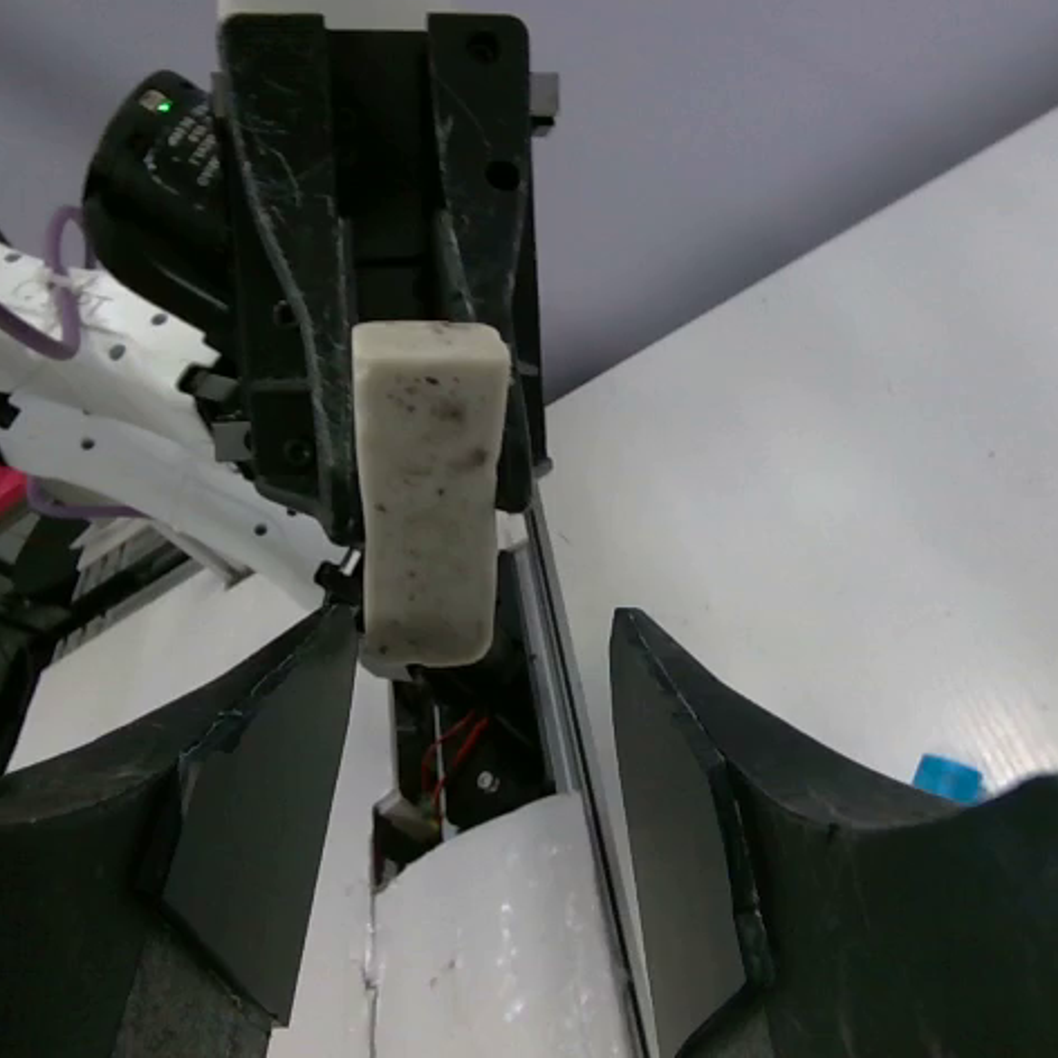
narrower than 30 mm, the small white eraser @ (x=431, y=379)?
yes
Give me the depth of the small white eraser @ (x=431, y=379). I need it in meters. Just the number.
0.116
